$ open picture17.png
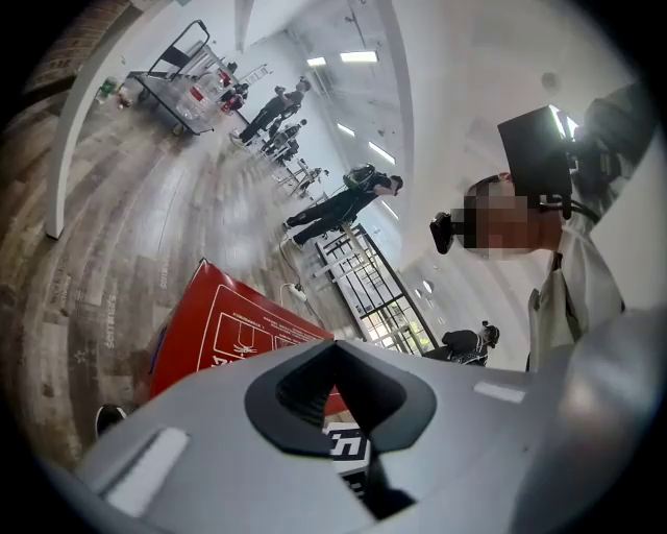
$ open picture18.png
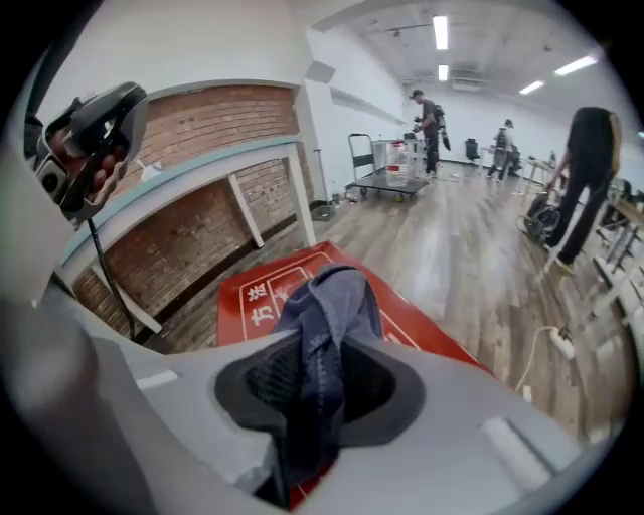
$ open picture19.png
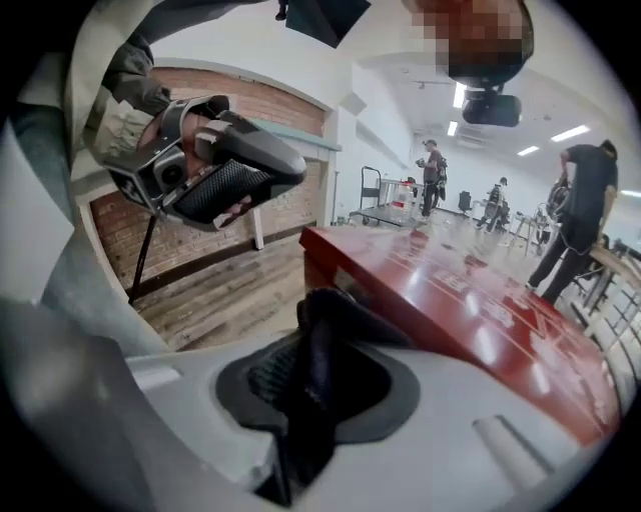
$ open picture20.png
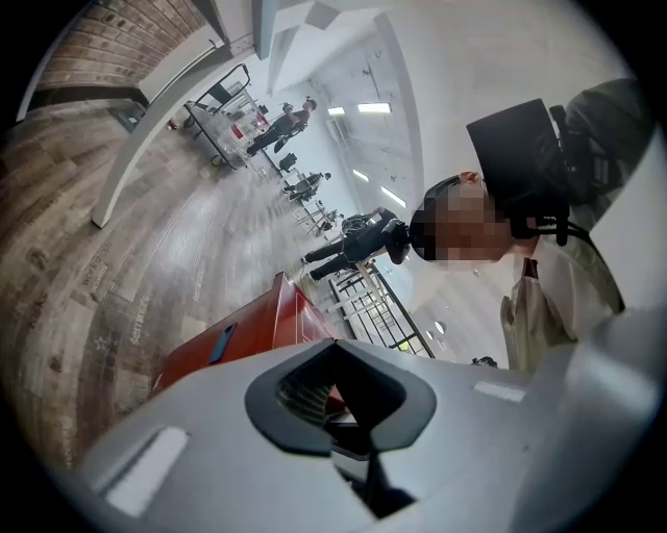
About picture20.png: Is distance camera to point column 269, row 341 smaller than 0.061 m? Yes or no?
No.

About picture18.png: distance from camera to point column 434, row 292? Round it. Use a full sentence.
Judging by eye, point column 434, row 292 is 0.7 m from the camera.

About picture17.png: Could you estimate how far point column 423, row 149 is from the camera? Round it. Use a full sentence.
The picture puts point column 423, row 149 at a depth of 1.8 m.

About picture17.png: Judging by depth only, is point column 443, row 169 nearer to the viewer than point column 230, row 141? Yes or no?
No.

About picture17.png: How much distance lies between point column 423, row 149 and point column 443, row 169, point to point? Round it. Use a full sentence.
distance from point column 423, row 149 to point column 443, row 169 is roughly 0.8 m

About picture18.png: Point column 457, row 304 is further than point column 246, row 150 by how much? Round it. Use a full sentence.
From the camera, point column 457, row 304 is more distant than point column 246, row 150 by 0.2 m.

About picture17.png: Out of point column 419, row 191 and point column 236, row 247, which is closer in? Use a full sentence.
Depth-wise, of point column 419, row 191 and point column 236, row 247, the nearer is point column 236, row 247.

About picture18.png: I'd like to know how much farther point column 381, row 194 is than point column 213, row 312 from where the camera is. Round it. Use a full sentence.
Compared with point column 213, row 312, point column 381, row 194 is farther from the lens by 1.1 m.

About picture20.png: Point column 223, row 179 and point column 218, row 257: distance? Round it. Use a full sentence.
Measured point to point, point column 223, row 179 and point column 218, row 257 are 1.0 m apart.

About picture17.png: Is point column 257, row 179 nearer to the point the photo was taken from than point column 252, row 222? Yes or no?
No.

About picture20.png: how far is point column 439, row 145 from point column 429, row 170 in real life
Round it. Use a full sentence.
The distance separating point column 429, row 170 and point column 439, row 145 is roughly 0.4 m.

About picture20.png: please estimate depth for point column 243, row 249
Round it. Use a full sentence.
The distance between the lens and point column 243, row 249 is 1.1 m.

